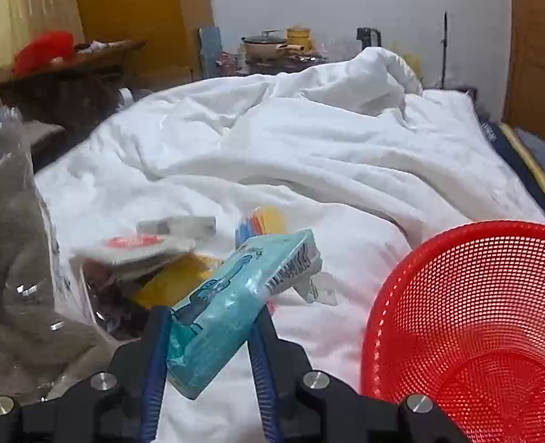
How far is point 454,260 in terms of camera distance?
0.30m

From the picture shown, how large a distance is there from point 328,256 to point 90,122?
242.1 centimetres

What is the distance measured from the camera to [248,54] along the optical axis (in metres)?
2.07

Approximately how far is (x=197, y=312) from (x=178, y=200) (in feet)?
1.07

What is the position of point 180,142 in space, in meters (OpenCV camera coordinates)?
(-0.193, -0.170, 0.706)

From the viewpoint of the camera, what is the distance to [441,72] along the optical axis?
6.888 ft

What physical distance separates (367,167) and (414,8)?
2.14m

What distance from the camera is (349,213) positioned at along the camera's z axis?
38.0 centimetres

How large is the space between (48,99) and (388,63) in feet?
6.92

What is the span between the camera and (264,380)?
0.08 m

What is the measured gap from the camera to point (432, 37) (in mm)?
1976

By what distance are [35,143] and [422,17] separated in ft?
8.01

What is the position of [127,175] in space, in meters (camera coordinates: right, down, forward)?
(-0.260, -0.085, 0.583)

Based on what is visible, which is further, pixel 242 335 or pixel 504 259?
pixel 504 259

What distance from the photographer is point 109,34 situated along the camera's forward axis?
6.621ft

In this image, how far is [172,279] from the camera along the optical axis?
273 millimetres

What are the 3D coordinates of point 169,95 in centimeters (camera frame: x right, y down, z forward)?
(-27.6, -35.4, 88.9)

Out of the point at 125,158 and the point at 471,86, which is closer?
the point at 125,158

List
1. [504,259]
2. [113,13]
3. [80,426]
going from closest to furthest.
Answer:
[80,426], [504,259], [113,13]

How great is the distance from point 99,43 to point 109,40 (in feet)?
0.73

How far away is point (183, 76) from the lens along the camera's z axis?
7.033ft

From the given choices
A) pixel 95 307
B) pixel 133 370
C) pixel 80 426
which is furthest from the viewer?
pixel 95 307
